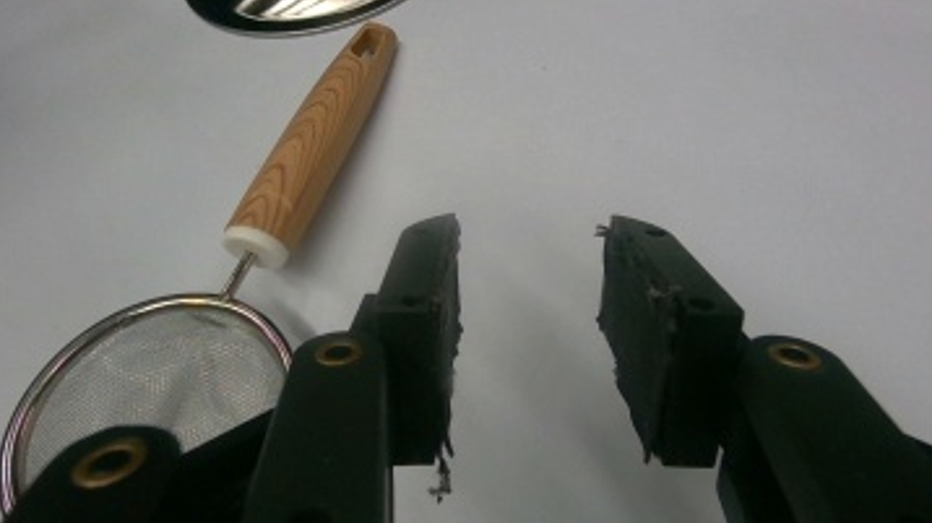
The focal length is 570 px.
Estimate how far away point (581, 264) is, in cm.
18.3
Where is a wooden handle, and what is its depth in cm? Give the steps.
Location: (316, 149)
Edges: (286, 125), (345, 159)
Span in pixels = √((345 − 286)² + (159 − 125)²) = 68 px
Physical span ≈ 2.3 cm
Distance from the camera = focal length × physical span / span in pixels = 570 × 2.3 / 68 = 19.3 cm
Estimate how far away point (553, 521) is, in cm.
14.4
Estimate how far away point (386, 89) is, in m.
0.24
